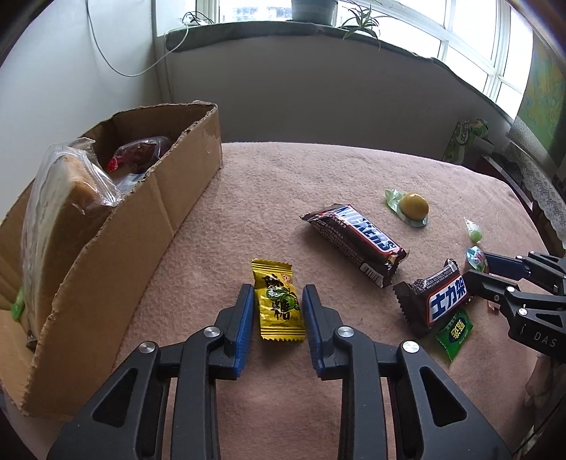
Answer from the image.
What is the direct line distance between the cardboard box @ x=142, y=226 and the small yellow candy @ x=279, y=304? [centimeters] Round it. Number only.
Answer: 9
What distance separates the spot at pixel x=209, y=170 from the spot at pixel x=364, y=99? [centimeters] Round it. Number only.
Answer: 62
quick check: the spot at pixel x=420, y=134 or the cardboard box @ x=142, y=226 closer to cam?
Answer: cardboard box @ x=142, y=226
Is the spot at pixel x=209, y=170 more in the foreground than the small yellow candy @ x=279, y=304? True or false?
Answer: False
